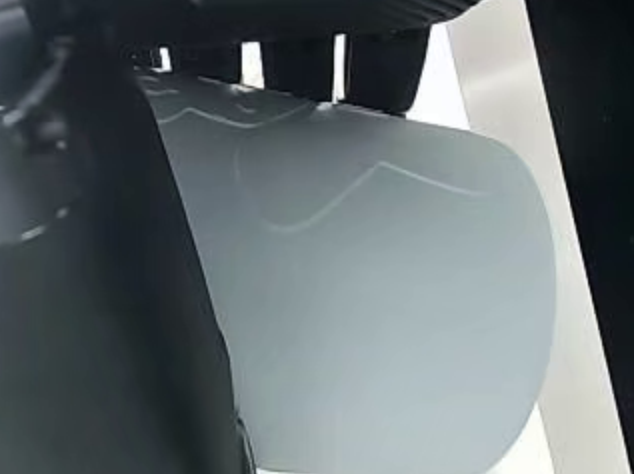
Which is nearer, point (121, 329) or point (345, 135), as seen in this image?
point (121, 329)

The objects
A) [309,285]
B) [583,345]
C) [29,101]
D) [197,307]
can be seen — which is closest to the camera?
[29,101]

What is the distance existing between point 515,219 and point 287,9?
0.07m

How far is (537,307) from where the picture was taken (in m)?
0.12

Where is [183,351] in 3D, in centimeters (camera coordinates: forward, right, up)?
(7.2, -1.6, -1.4)

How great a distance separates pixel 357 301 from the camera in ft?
0.34

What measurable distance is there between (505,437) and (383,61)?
7.9 cm

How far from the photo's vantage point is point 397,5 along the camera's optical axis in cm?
8.1

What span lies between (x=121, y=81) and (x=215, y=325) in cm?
3.5

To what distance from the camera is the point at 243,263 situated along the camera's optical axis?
0.10 metres

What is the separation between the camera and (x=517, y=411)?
11.7 centimetres

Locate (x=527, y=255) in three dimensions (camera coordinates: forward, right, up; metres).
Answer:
(0.119, 0.037, -0.003)

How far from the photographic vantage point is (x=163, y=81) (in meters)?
0.11

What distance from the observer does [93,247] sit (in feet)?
0.19

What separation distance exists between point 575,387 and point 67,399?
11.37 inches

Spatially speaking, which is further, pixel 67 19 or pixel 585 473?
pixel 585 473

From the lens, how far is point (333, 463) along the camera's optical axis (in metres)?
0.10

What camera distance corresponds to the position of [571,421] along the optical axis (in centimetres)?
31.4

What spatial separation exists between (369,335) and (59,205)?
0.06 m

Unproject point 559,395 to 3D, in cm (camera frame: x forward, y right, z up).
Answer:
(31.0, 11.0, -7.3)

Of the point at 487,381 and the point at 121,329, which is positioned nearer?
the point at 121,329

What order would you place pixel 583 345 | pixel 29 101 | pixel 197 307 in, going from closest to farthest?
pixel 29 101 → pixel 197 307 → pixel 583 345
